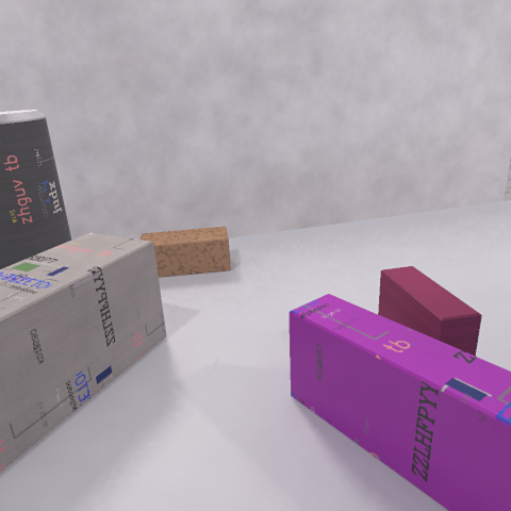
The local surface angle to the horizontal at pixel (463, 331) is 90°.
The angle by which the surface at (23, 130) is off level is 90°.
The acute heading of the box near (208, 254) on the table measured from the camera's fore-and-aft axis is 84°.
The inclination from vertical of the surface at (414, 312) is 0°.
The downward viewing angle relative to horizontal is 22°.
